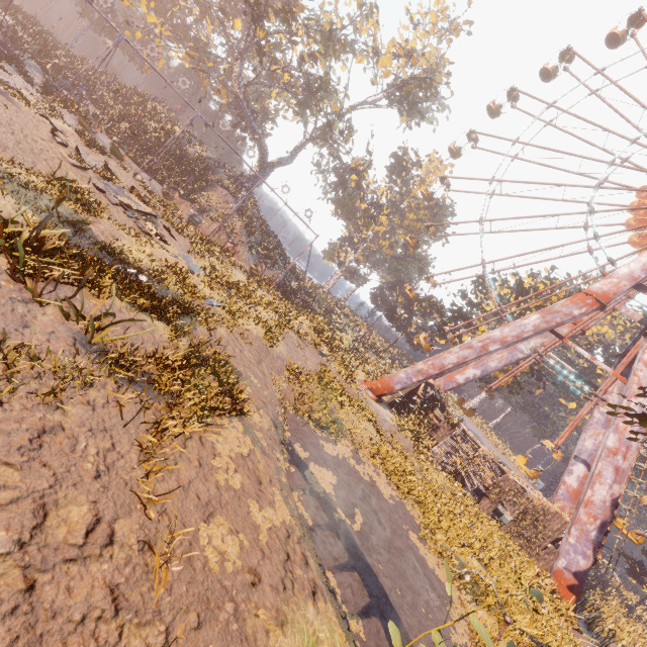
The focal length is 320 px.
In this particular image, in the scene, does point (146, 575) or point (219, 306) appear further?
point (219, 306)

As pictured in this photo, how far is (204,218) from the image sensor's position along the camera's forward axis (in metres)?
27.1

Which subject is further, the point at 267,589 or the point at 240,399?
the point at 240,399

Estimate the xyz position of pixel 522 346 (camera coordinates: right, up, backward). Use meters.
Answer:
(17.04, -1.95, -27.75)

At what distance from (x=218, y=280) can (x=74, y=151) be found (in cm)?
912

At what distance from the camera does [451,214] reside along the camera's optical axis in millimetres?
55281

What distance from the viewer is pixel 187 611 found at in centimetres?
384

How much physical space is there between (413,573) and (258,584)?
23.1 feet

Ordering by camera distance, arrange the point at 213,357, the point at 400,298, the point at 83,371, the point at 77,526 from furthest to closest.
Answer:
the point at 400,298 → the point at 213,357 → the point at 83,371 → the point at 77,526

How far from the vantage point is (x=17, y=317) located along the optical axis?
5234 millimetres

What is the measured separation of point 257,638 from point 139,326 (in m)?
6.43

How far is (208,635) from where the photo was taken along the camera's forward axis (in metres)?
3.81

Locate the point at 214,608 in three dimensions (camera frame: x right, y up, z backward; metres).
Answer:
(-1.38, -3.60, -4.10)

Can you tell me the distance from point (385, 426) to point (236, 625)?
17.4 meters

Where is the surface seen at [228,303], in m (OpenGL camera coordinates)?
(-4.25, 0.89, -14.55)

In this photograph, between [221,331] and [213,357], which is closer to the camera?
[213,357]

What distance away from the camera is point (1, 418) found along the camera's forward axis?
12.8 ft

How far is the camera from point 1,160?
29.3 ft

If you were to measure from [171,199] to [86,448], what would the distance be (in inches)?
960

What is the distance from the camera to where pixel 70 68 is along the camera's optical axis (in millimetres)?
30188

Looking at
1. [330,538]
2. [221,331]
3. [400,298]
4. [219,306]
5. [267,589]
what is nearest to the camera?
[267,589]

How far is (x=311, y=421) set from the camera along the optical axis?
12406 mm

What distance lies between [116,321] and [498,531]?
903 inches
